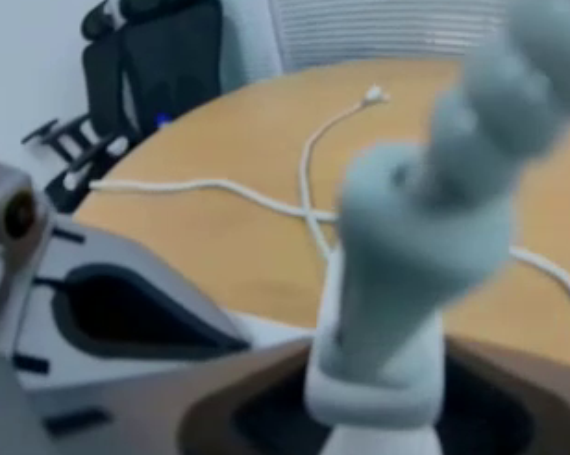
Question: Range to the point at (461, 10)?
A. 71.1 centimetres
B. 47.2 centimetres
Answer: B.

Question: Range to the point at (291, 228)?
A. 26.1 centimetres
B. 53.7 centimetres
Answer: A.

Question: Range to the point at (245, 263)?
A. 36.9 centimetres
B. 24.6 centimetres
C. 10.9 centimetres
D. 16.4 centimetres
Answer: B.

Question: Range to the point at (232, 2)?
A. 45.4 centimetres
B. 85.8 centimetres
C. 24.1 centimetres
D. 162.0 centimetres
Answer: B.

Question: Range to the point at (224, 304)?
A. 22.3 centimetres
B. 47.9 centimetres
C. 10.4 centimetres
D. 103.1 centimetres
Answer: A.

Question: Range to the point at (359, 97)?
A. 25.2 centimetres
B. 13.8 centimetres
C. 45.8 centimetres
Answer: C.

